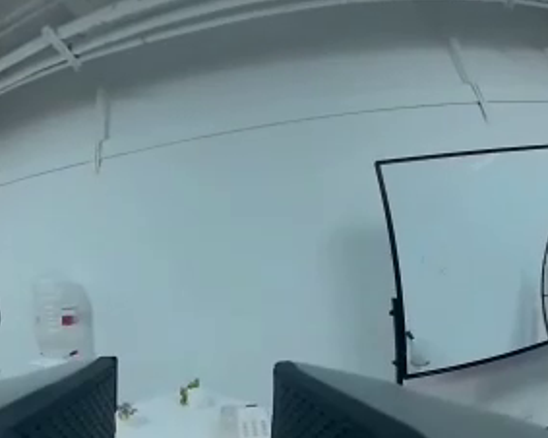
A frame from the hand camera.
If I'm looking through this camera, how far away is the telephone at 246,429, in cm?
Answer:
77.6
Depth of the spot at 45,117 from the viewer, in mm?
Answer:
1810
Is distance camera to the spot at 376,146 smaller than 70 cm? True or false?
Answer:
false
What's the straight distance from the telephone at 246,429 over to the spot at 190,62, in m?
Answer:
2.066
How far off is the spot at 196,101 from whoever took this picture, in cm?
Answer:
174.0
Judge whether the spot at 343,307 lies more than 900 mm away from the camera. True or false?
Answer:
true
